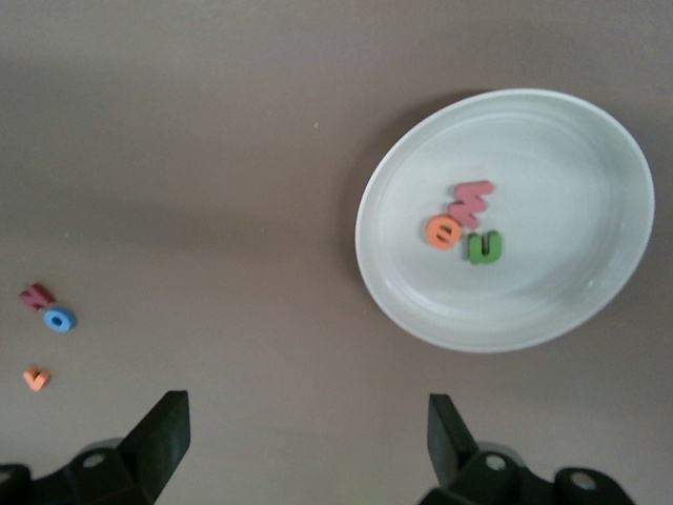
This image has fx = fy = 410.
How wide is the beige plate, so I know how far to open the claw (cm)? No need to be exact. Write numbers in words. twenty centimetres
